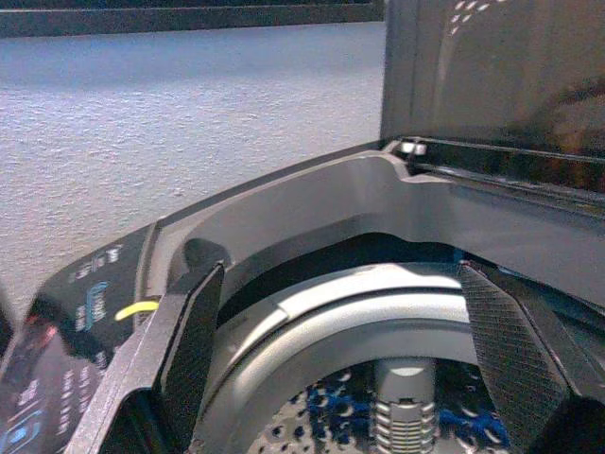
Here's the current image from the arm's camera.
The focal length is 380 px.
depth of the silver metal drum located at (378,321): 43.7cm.
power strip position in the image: Power strip not visible.
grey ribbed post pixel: (404,416)
